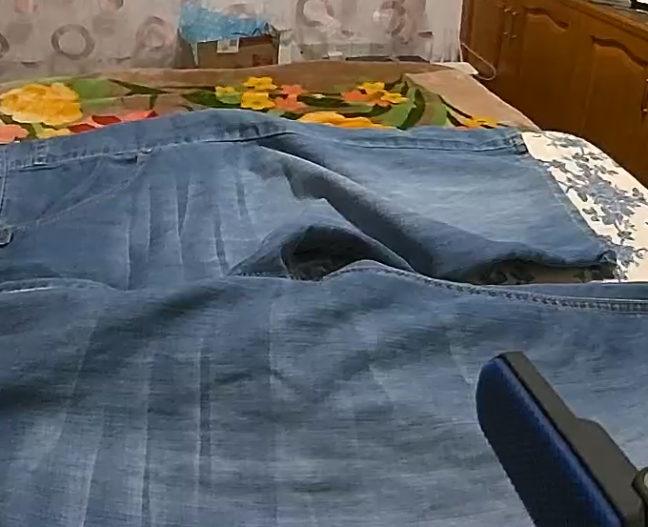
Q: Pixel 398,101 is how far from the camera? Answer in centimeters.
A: ~141.3 centimeters
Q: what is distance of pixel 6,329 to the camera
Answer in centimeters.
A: ~26.9 centimeters
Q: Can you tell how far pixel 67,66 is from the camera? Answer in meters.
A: ~1.976 meters
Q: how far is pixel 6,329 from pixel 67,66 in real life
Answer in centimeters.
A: ~203.9 centimeters
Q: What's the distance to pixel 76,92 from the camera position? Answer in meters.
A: ~1.316 meters
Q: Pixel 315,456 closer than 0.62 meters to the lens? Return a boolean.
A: True
